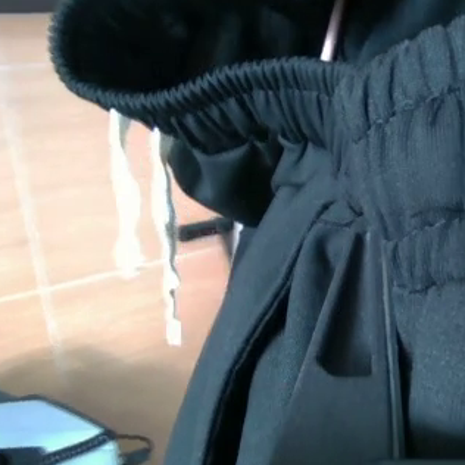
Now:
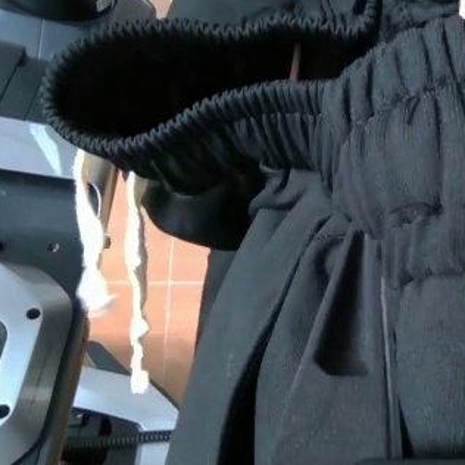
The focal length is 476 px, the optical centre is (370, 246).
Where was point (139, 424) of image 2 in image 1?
[42, 447]
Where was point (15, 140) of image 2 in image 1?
out of view
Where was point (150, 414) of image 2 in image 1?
[53, 432]
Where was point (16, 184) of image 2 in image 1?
out of view
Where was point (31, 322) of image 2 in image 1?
out of view
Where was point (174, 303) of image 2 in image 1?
[55, 310]
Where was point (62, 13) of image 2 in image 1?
out of view
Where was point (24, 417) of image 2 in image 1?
out of view
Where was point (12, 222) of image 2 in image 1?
out of view
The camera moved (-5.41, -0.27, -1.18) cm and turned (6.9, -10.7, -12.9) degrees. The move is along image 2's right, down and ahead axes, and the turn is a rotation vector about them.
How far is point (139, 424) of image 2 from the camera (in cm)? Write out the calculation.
Same point in image 1: (42, 447)
Lens distortion: too large to triangulate
Depth by eye ≈ 88.1 cm
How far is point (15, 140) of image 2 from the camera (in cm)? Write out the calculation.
Same point in image 1: out of view, so can't triangulate
Depth by eye ≈ 34.5 cm
